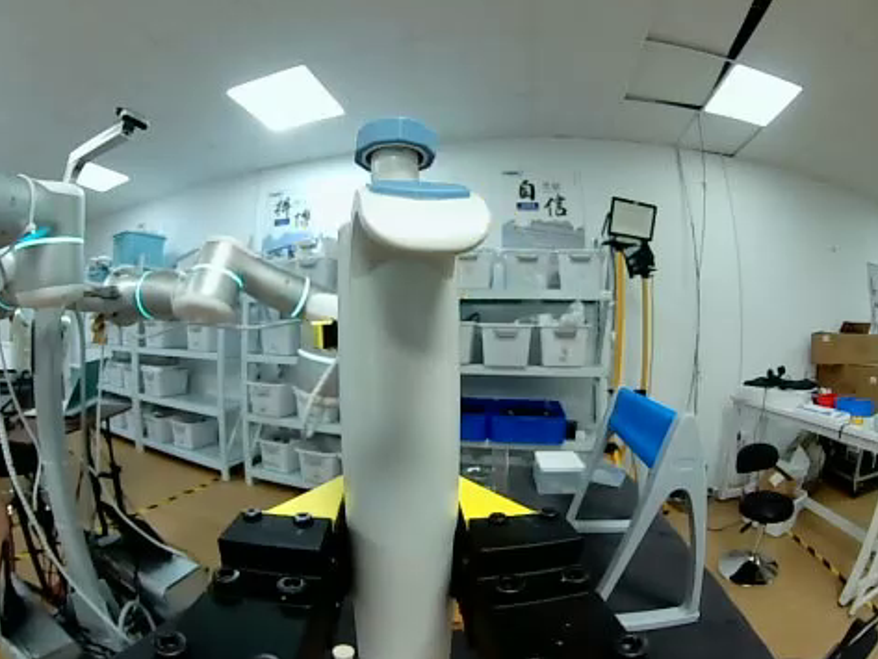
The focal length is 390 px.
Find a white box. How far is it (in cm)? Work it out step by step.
Position in the image: (503, 340)
Endpoints: (483, 345), (529, 345)
Size in pixels = 529 - 483 = 46 px
Physical size ~ 25.1 cm
Depth = focal length * physical size / size in pixels = 390 * 25.1 / 46 = 212.8 cm
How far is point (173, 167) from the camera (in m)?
2.990
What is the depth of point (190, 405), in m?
2.791
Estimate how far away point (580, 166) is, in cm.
249.1
